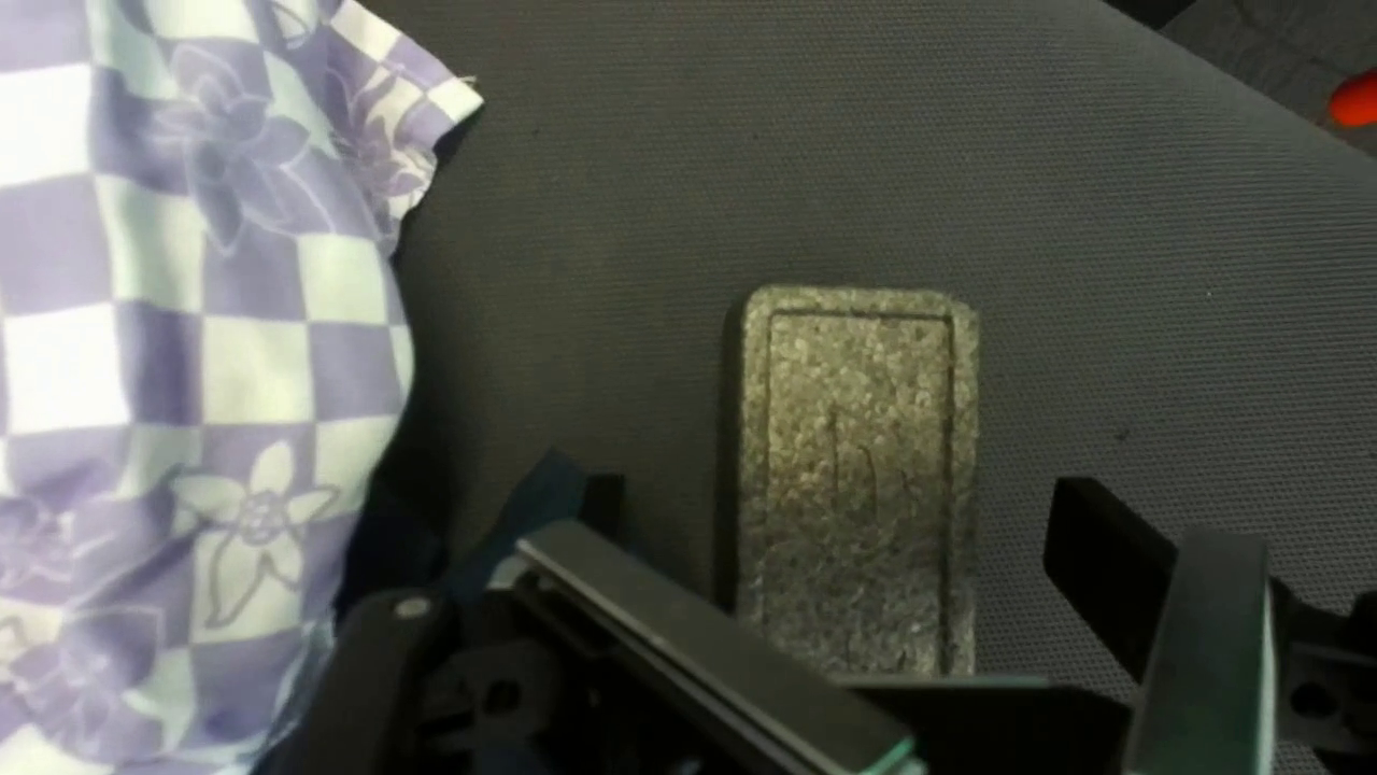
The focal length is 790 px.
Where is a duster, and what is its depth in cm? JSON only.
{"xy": [855, 464], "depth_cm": 16.4}
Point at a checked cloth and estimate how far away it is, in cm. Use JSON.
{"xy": [259, 354], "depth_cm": 11.7}
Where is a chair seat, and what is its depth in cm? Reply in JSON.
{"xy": [602, 215], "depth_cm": 19.1}
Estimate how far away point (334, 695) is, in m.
0.086
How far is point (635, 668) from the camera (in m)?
0.090
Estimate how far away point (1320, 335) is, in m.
0.190
